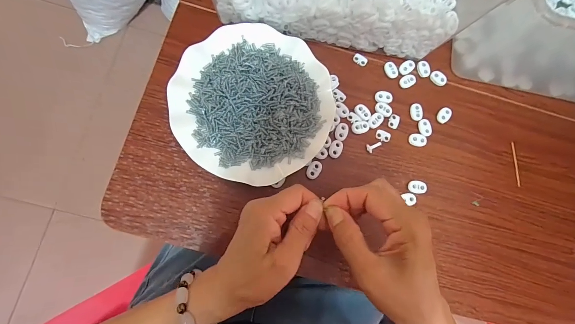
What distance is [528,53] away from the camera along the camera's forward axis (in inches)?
15.48

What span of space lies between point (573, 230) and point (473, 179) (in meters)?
0.142

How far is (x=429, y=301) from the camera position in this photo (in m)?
0.209

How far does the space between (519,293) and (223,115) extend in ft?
1.378

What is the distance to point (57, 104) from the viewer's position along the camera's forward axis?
2.984 ft

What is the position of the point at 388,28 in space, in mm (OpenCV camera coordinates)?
(115, -152, 315)

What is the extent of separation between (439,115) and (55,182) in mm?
1100

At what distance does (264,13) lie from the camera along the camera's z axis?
322mm

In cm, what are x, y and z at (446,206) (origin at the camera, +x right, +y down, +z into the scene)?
(19.8, 5.5, 34.4)

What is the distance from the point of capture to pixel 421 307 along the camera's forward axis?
0.204m

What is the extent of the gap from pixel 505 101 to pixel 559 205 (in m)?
0.150

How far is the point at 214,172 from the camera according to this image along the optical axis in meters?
0.301

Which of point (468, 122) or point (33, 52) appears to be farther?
point (33, 52)

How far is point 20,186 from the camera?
2.740 ft

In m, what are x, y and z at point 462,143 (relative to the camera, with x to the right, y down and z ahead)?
(0.232, -0.024, 0.366)

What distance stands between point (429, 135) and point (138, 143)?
356 millimetres

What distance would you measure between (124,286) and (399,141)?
19.68 inches

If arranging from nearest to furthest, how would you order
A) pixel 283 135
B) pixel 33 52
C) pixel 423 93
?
pixel 283 135 → pixel 423 93 → pixel 33 52

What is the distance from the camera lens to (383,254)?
216 mm

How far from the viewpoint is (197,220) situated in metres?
0.317

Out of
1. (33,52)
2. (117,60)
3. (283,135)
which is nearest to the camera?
(283,135)

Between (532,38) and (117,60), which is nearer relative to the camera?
(532,38)
